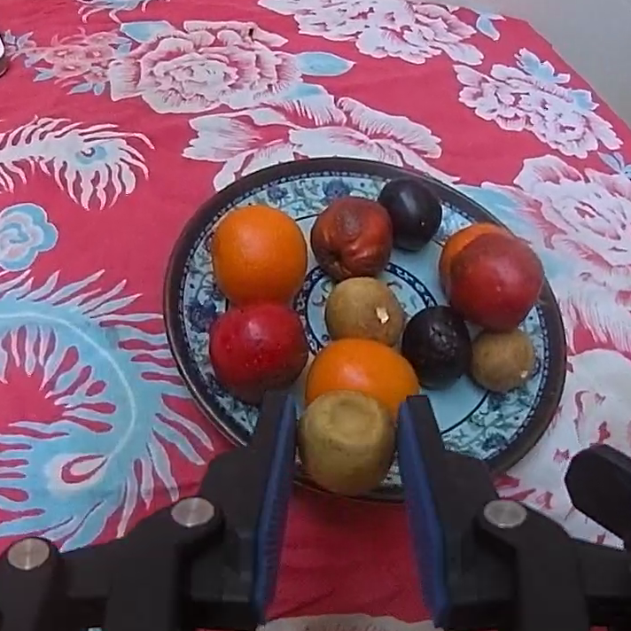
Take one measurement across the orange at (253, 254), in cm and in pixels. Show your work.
Actual size ≈ 3.1 cm
Edge pixels: (212, 255), (307, 253)
Size in the image = √((307 - 212)² + (255 - 253)²) = 95 px
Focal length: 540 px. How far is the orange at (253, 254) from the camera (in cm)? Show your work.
Depth = focal length · actual size / size in the image = 540 · 3.1 / 95 = 17.6 cm
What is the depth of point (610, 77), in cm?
55.5
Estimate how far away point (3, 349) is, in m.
0.162
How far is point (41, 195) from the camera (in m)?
0.211
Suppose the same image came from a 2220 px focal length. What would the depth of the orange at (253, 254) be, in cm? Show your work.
Depth = focal length · actual size / size in the image = 2220 · 3.1 / 95 = 72.4 cm
